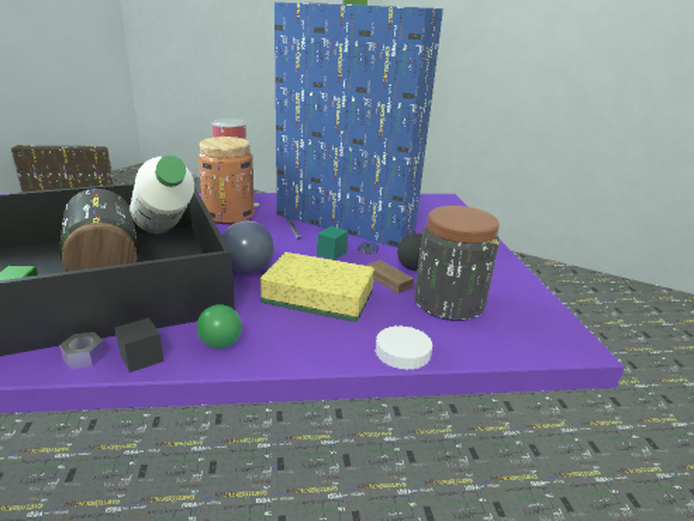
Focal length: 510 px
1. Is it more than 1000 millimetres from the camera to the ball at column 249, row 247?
No.
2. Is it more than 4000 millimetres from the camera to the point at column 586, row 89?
No.
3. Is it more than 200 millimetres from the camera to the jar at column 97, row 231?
Yes.
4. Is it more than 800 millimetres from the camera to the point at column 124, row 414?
Yes.
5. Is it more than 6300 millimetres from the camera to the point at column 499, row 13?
No.
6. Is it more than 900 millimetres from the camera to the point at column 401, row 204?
No.
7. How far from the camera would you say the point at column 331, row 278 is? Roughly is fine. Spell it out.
Five hundred sixty-five millimetres.
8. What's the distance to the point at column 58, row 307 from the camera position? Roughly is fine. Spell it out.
Four hundred sixty-five millimetres.
